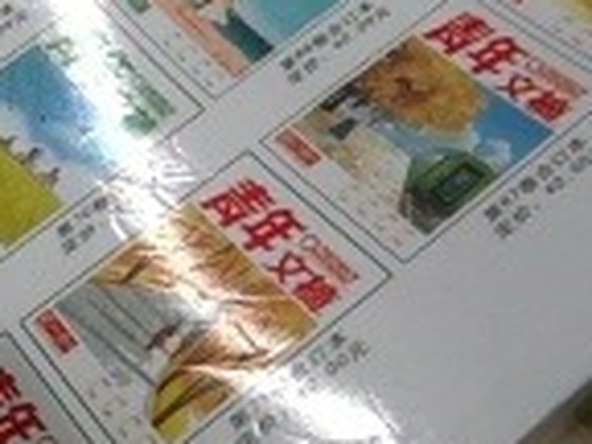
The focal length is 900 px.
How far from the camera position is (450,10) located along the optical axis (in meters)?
0.11

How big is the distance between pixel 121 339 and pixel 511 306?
3.9 centimetres

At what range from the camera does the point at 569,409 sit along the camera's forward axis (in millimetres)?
88

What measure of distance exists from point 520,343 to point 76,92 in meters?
0.06

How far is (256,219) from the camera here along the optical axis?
0.316 ft

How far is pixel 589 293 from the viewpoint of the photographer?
91 millimetres

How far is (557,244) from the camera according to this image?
9.3 cm

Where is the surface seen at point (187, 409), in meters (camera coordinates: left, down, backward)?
(0.011, 0.018, -0.087)

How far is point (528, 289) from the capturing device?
3.60 inches

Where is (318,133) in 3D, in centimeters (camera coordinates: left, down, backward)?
(-0.2, -1.0, -10.1)

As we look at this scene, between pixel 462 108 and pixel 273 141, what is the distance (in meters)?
0.02

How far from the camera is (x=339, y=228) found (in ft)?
0.31

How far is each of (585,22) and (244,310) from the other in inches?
2.00

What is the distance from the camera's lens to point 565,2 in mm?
115

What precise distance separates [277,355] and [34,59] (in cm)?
5.9

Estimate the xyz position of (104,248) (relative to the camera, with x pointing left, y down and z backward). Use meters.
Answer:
(0.021, 0.003, -0.095)

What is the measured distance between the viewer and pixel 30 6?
0.13 meters

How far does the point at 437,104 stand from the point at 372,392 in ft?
0.11
